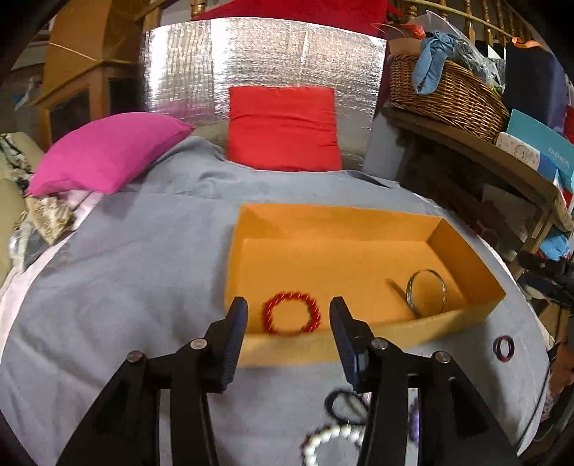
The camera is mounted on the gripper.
| the surface at [196, 139] distance from viewpoint | 49 cm. |
| distance camera to the magenta cushion at [108, 157] | 27 cm. |
| distant one of the red cushion at [283, 129], the shallow orange cardboard box at [359, 229] | The red cushion. |
